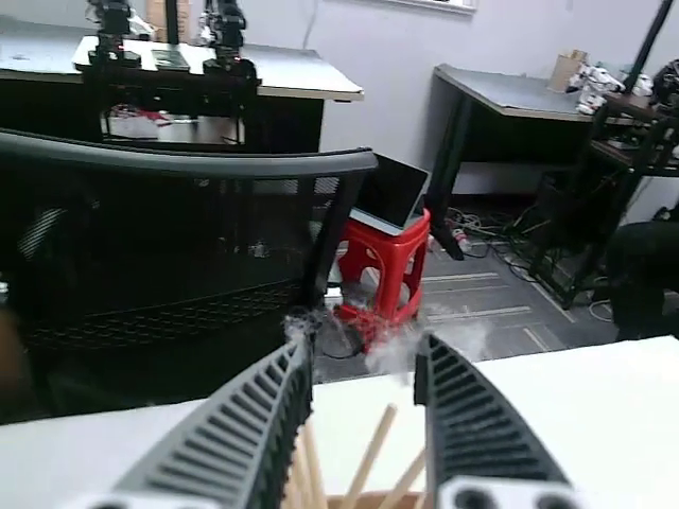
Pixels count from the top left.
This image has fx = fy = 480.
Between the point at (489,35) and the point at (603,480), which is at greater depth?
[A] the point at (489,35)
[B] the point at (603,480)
A

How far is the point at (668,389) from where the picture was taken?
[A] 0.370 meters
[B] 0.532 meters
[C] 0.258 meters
B

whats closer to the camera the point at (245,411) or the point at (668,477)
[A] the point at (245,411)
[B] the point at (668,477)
A

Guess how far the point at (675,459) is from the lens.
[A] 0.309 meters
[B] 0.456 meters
B

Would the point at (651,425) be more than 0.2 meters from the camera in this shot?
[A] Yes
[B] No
A

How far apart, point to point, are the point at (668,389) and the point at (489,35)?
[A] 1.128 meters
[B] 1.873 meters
B

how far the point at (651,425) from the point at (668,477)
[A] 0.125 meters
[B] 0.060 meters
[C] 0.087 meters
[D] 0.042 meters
B

